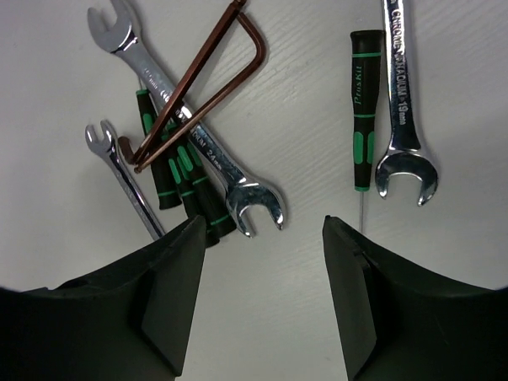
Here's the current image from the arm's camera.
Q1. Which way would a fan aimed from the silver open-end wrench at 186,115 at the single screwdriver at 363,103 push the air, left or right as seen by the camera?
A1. right

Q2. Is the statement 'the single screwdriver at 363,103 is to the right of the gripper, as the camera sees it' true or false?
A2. true

